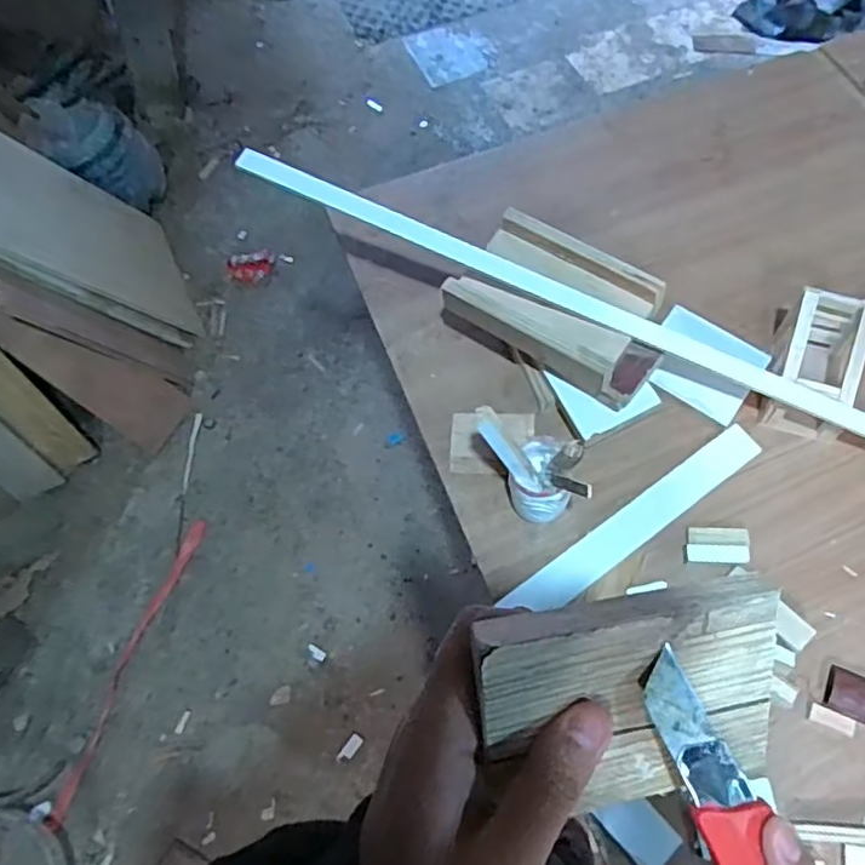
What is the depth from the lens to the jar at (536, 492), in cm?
72.3
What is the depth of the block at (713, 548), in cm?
73.7
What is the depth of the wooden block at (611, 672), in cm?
25.3
